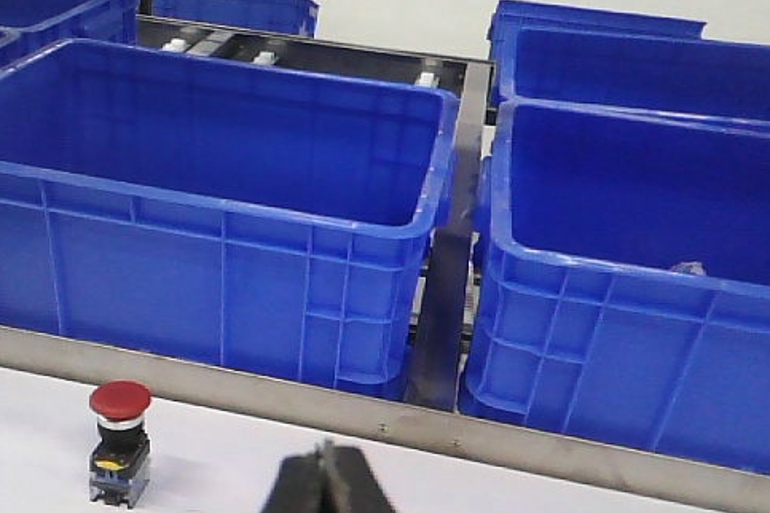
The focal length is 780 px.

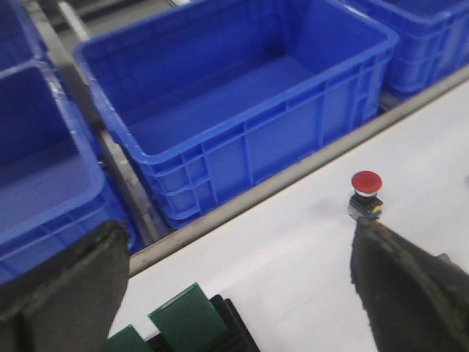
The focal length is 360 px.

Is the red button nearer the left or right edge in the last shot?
Right.

